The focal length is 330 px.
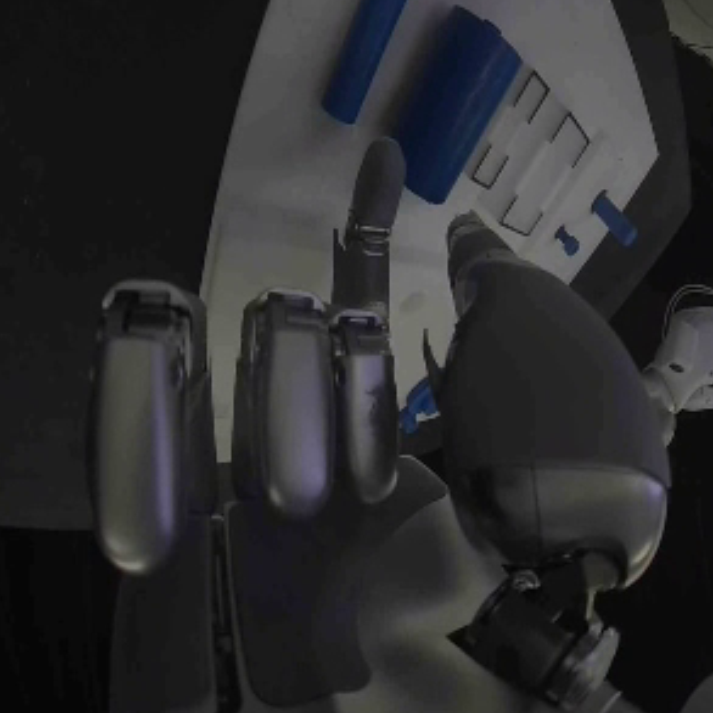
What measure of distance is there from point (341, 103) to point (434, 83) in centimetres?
3.6

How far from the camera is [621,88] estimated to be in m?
0.151

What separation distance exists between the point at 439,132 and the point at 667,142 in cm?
36.2

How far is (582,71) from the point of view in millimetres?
133

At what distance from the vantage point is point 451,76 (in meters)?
0.095

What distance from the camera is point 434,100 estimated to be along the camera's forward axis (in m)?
0.102

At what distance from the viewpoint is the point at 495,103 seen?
99mm

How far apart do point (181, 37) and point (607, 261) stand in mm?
487

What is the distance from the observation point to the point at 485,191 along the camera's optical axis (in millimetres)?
165

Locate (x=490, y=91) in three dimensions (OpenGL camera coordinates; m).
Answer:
(0.048, 0.075, -0.094)

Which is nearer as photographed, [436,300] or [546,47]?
[546,47]

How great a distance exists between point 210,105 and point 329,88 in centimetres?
4.6

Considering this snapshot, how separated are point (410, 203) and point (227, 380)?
0.134m

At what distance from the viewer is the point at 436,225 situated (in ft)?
0.597

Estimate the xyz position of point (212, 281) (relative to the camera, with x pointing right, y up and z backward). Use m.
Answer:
(-0.065, 0.025, -0.140)

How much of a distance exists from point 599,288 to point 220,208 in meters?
0.514

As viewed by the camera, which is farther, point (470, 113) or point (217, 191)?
point (217, 191)

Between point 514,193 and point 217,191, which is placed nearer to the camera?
point 217,191

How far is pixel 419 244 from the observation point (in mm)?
188

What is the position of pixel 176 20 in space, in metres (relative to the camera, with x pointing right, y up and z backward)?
(-0.064, 0.085, -0.076)

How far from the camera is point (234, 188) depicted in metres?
0.123
